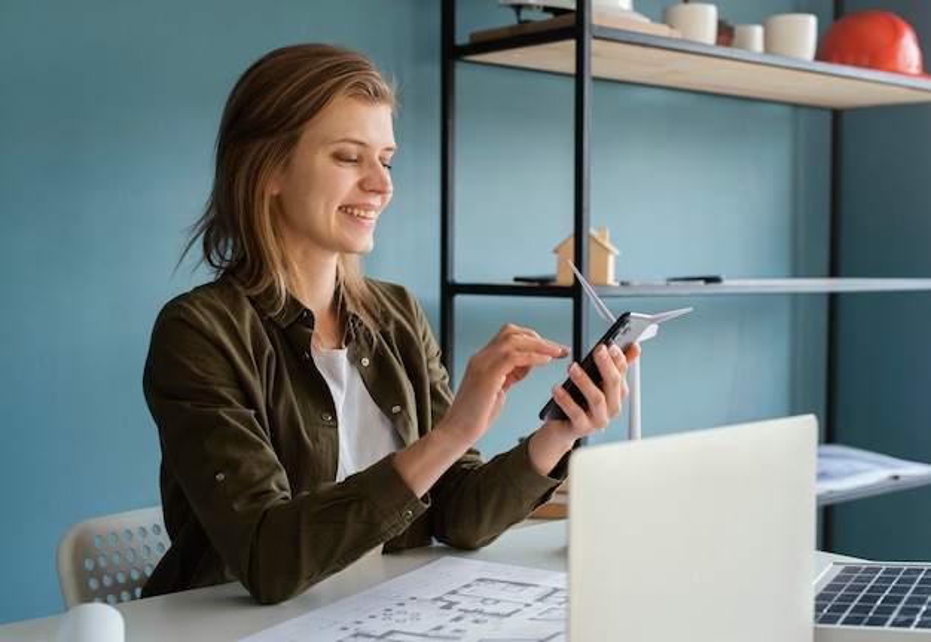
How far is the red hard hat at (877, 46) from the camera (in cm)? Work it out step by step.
Endpoints: (821, 40), (922, 56)
True size ≈ 25.0 cm
Size in the image = √((922 − 821)² + (56 − 40)²) = 102 px
Focal length ≈ 1200 px
Distance = focal length × true size ÷ size in the image = 1200 × 25.0 ÷ 102 = 294.1 cm
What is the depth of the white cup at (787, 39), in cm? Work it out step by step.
Endpoints: (764, 37), (817, 37)
True size ≈ 12.2 cm
Size in the image = 817 − 764 = 53 px
Distance = focal length × true size ÷ size in the image = 1200 × 12.2 ÷ 53 = 276.2 cm
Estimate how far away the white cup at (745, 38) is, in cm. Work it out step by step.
Endpoints: (732, 39), (764, 39)
True size ≈ 7.2 cm
Size in the image = 764 − 732 = 32 px
Distance = focal length × true size ÷ size in the image = 1200 × 7.2 ÷ 32 = 270.0 cm
